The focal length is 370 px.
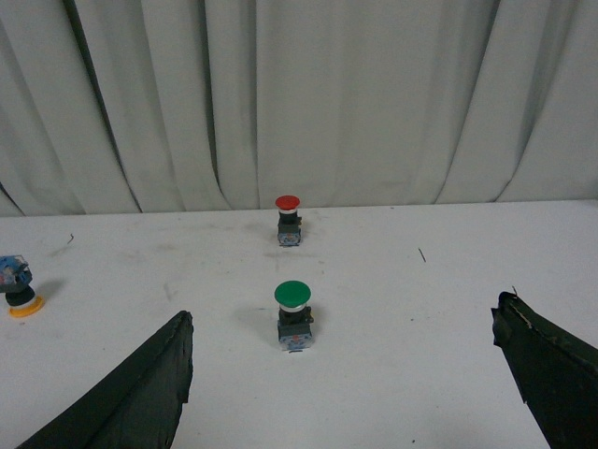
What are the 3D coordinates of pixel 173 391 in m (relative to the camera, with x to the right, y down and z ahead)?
(-0.029, 0.038, 0.086)

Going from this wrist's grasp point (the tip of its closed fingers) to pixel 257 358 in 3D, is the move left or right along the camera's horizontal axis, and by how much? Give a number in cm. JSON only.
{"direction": "left", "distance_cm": 5.5}

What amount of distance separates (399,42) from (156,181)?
464 mm

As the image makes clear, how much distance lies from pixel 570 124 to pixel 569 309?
0.324 metres

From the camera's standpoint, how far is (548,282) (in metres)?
0.515

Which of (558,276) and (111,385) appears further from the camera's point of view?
(558,276)

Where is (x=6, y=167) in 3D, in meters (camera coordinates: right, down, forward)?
(-0.533, -0.111, 0.669)

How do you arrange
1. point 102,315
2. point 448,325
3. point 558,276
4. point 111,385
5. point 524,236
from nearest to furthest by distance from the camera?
1. point 111,385
2. point 448,325
3. point 102,315
4. point 558,276
5. point 524,236

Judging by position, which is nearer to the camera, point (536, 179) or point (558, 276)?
point (558, 276)

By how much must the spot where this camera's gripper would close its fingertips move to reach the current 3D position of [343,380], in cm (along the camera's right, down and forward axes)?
(3.8, 13.5, 28.8)

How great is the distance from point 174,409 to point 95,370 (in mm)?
393

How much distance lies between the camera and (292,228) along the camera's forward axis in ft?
1.943

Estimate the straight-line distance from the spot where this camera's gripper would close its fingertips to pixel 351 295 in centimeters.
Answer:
41.4

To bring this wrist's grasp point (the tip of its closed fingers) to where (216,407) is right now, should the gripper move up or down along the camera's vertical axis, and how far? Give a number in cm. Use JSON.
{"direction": "down", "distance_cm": 15.3}

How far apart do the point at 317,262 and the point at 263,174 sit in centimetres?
19.9

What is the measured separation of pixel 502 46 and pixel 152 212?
2.140 feet

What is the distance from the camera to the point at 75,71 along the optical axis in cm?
55.9

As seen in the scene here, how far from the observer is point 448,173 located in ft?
2.190

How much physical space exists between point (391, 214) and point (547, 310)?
0.295m

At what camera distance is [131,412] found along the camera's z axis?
7.0 centimetres

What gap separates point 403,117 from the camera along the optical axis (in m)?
0.603

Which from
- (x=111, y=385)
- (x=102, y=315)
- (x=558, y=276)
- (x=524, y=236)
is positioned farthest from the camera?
(x=524, y=236)

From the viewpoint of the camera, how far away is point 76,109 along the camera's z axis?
0.590 m

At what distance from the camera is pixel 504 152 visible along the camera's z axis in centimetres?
64.0

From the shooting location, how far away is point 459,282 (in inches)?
20.46

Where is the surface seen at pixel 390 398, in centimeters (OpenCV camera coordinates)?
(9.0, 16.9, 36.8)

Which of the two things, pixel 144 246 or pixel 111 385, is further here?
pixel 144 246
